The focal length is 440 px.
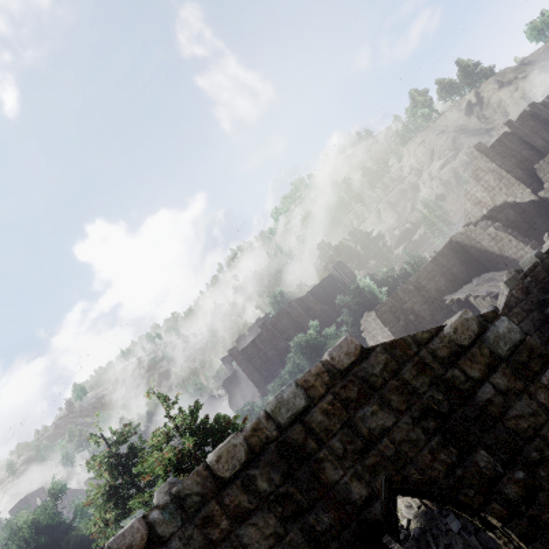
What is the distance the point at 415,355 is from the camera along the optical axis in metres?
7.69

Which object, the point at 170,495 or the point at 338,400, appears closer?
the point at 170,495

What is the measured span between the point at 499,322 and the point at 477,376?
39.5 inches

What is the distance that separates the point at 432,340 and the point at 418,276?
30.8 m

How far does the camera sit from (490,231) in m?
34.8

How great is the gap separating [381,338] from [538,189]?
801 inches

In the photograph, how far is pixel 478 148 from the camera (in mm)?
42692

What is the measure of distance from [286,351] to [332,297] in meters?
15.2

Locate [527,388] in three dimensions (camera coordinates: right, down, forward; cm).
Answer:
(392, 170, 768)

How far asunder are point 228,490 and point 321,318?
169ft

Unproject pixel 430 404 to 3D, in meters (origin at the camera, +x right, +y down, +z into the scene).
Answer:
(2.37, 1.94, 7.46)

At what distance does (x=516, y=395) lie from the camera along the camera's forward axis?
25.0 ft

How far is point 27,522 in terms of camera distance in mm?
34019

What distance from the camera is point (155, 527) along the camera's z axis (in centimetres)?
658

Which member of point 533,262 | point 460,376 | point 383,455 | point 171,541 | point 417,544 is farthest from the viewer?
point 417,544

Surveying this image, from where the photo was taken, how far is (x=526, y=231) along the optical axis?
40059 millimetres

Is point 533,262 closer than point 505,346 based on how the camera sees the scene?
No

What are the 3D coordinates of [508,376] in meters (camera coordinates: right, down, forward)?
(3.67, 1.53, 7.72)

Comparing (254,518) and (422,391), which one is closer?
(254,518)

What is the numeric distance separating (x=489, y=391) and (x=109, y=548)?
606 cm

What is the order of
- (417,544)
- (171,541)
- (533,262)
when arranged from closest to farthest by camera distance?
1. (171,541)
2. (533,262)
3. (417,544)

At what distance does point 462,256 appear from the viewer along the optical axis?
38375 millimetres

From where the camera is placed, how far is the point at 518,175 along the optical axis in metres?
42.0
